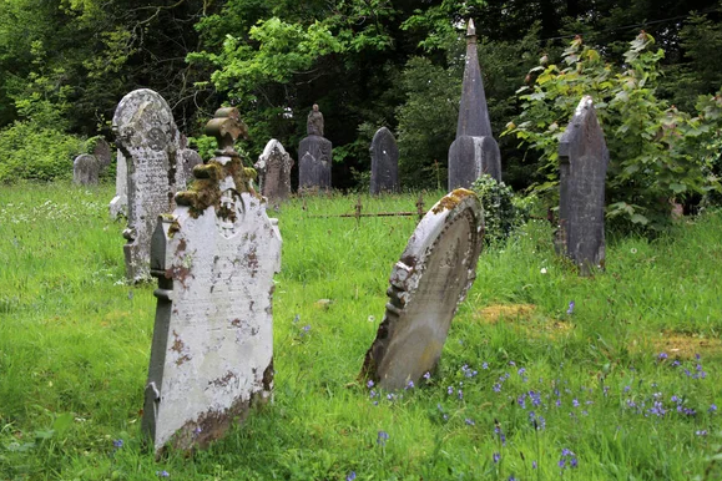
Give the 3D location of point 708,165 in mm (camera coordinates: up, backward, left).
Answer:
(1127, -10109, -5196)

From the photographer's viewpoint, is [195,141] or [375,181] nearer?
[375,181]

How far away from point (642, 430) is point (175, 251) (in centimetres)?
270

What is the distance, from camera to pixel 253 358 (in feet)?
14.1

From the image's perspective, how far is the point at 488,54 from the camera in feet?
55.6

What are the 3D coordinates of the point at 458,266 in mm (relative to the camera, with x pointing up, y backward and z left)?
(-189, -5010, -719)

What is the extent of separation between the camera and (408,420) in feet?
13.1

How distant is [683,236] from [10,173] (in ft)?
70.4

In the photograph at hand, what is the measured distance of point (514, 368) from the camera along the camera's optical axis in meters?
4.99

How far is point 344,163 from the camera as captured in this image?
23.6 metres

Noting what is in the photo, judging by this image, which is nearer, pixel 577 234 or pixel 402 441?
pixel 402 441

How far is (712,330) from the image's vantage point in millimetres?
5657

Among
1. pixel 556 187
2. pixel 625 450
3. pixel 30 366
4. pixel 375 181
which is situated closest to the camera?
pixel 625 450

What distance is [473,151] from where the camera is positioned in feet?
35.6

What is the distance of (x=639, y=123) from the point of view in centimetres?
850

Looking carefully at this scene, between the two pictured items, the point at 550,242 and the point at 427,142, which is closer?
the point at 550,242

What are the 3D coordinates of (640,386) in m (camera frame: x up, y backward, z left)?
(-0.94, -4.36, -1.80)

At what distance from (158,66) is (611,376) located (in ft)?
86.3

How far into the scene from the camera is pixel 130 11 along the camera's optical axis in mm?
25461

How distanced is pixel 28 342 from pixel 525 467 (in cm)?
376

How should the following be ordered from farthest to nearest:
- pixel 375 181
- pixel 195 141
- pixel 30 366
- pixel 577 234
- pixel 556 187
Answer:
pixel 195 141, pixel 375 181, pixel 556 187, pixel 577 234, pixel 30 366

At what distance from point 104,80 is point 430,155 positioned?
16442 millimetres

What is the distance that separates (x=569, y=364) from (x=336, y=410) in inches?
75.9
